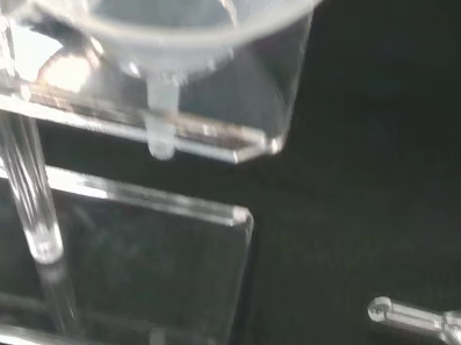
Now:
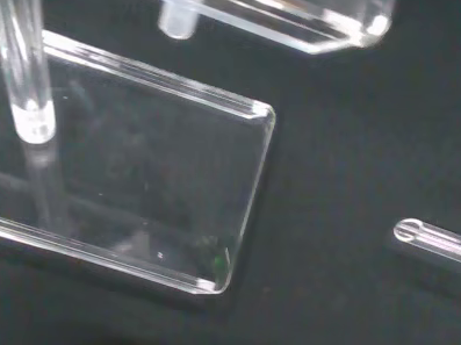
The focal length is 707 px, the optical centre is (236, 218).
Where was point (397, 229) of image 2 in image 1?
[370, 310]
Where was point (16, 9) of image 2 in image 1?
[22, 153]
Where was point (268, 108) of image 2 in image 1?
[247, 214]
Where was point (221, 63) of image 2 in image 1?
[204, 180]
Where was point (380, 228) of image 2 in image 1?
[357, 309]
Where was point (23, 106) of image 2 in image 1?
[35, 231]
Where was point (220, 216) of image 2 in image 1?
[211, 311]
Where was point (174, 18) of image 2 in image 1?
[158, 144]
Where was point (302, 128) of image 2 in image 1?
[279, 228]
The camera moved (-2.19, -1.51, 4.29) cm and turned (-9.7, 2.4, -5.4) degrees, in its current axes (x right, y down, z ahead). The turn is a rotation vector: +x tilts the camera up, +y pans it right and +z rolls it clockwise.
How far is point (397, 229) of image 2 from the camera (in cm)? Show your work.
Same point in image 1: (370, 310)
Lens distortion: small
Corrected for the turn = (370, 310) rotated by (9.7, -2.4, 5.4) degrees = (335, 200)
Parallax in x = 335 - 397 = -62 px
Pixels from centre = 335 - 236 = 99 px
Depth = (focal length × move right - pixels from centre × move ahead) / parallax = (707 × (-2.19) - 99 × 4.29) / (-62) = (-1548.33 - 424.71) / (-62) = -1973.04 / (-62) = 31.8 cm
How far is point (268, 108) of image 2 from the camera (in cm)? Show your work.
Same point in image 1: (247, 214)
Lens distortion: small
Corrected for the turn = (247, 214) rotated by (9.7, -2.4, 5.4) degrees = (223, 93)
Parallax in x = 223 - 268 = -45 px
Pixels from centre = 223 - 236 = -13 px
Depth = (focal length × move right - pixels from centre × move ahead) / parallax = (707 × (-2.19) - (-13) × 4.29) / (-45) = (-1548.33 - (-55.77)) / (-45) = -1492.56 / (-45) = 33.2 cm
